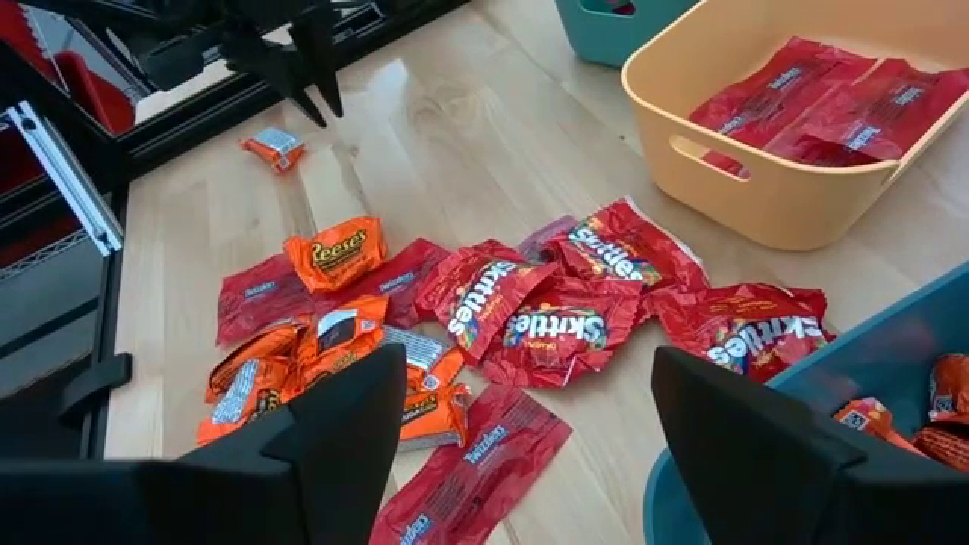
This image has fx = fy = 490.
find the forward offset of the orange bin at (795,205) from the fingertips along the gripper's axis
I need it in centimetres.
13.3 centimetres
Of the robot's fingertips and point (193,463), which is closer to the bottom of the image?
Point (193,463)
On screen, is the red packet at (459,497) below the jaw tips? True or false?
True
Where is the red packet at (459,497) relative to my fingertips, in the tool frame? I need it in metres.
Left by 0.024 metres, down by 0.132 metres, forward by 0.093 metres
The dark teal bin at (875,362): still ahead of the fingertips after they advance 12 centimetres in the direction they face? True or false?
False
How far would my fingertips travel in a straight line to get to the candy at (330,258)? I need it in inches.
10.6 inches
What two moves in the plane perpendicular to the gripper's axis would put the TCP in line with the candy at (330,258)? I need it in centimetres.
Left by 12.2 centimetres, down by 5.5 centimetres
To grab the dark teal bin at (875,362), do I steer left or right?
Right
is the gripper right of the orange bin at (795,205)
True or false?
False
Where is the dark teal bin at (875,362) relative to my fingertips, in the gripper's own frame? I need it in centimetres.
Right by 14.0 centimetres, down by 4.2 centimetres, forward by 7.0 centimetres
